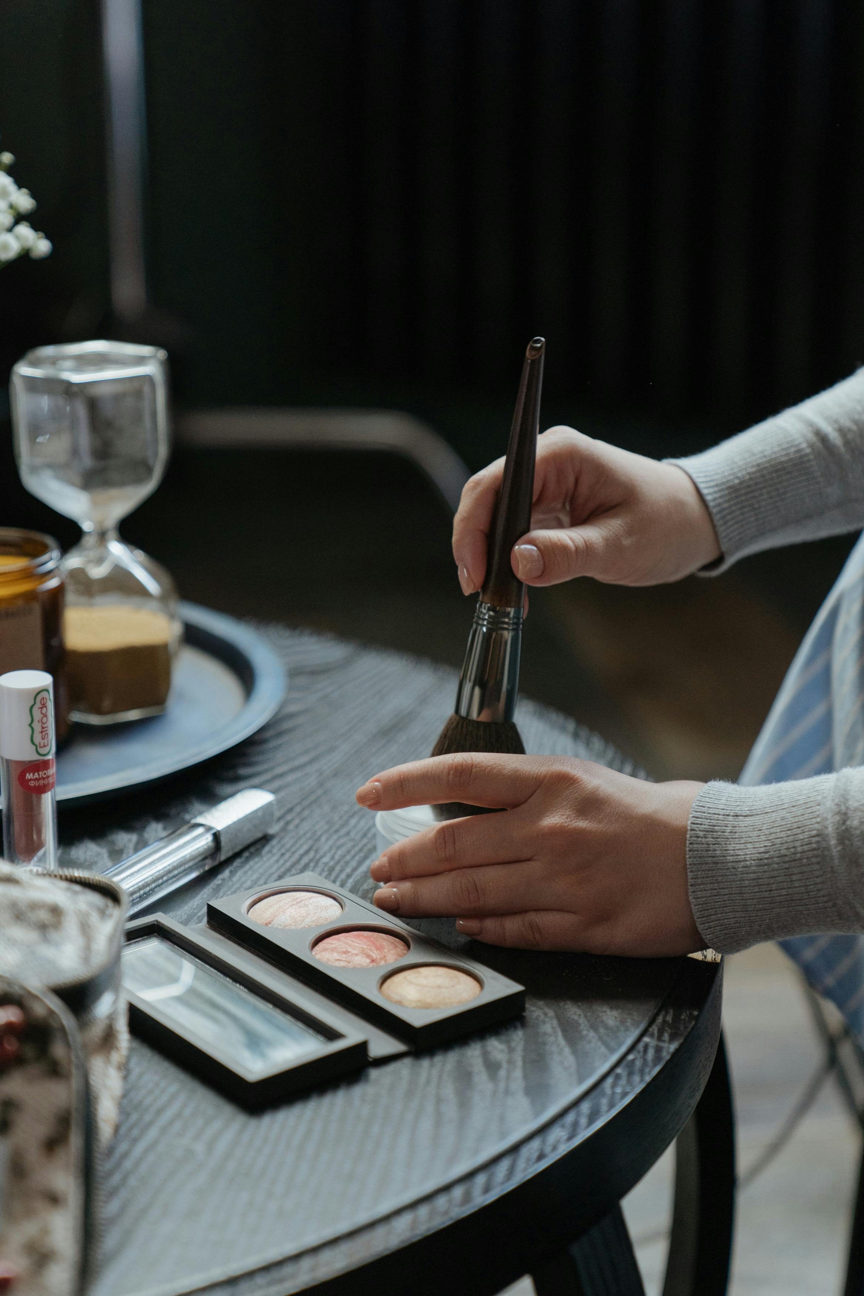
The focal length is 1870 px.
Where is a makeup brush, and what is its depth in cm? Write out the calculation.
Position in the image: (497, 601)
Endpoints: (466, 811), (540, 337)
Span in pixels = √((540 - 466)² + (811 - 337)²) = 480 px
Real span ≈ 18.6 cm
Distance from the camera = focal length · real span / span in pixels = 1870 · 18.6 / 480 = 72.5 cm
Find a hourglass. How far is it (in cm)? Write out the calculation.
Position in the image: (97, 490)
Endpoints: (82, 342), (129, 718)
Span in pixels = √((129 - 82)² + (718 - 342)²) = 379 px
Real span ≈ 17.7 cm
Distance from the camera = focal length · real span / span in pixels = 1870 · 17.7 / 379 = 87.3 cm
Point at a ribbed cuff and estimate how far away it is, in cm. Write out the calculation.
Position in the image: (764, 863)
Endpoints: (759, 787), (770, 938)
Span in pixels = √((770 - 759)² + (938 - 787)²) = 151 px
Real span ≈ 5.5 cm
Distance from the camera = focal length · real span / span in pixels = 1870 · 5.5 / 151 = 68.1 cm
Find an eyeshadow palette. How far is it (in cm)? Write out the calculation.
Position in the image: (368, 959)
Endpoints: (210, 902), (513, 1016)
Span in pixels = √((513 - 210)² + (1016 - 902)²) = 324 px
Real span ≈ 11.3 cm
Distance from the camera = focal length · real span / span in pixels = 1870 · 11.3 / 324 = 65.2 cm
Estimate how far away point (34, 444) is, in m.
0.859
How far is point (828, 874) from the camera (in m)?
0.670
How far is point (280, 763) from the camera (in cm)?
85.3
